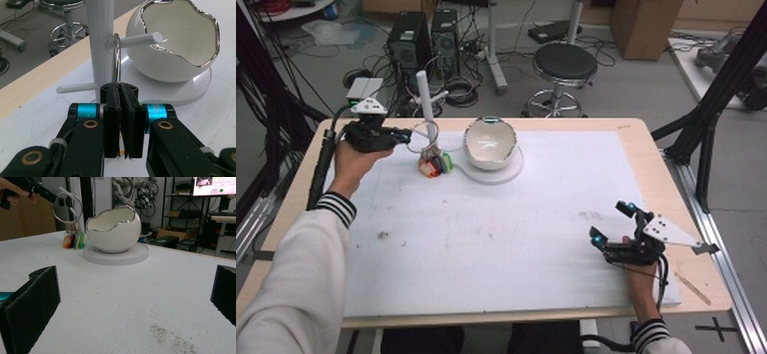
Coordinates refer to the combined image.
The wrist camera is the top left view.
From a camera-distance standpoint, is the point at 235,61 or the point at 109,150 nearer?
the point at 109,150

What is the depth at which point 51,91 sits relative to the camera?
27.6cm

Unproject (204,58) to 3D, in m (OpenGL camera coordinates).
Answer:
(0.123, 0.043, -0.255)

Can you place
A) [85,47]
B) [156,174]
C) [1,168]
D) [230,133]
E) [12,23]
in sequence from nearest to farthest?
1. [156,174]
2. [1,168]
3. [230,133]
4. [85,47]
5. [12,23]

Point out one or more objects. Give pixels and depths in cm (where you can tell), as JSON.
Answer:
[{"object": "white peg stand", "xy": [97, 43], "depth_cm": 13.6}, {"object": "metal key ring", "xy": [115, 59]}]

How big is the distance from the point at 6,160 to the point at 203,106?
0.292m

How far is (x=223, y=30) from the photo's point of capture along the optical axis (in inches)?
16.08

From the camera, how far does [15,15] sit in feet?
5.525

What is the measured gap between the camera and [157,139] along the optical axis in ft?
0.216

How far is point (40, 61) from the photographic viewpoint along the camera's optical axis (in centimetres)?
126.5

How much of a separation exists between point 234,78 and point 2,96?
0.413 meters

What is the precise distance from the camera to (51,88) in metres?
0.281

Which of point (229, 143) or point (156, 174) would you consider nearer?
point (156, 174)

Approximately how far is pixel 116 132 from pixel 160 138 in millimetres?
23

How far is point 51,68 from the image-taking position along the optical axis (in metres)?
0.337

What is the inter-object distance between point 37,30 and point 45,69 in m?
1.425

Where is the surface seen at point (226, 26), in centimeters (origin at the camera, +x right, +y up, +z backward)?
(25.1, 14.5, -41.9)

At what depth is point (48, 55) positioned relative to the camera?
1315mm
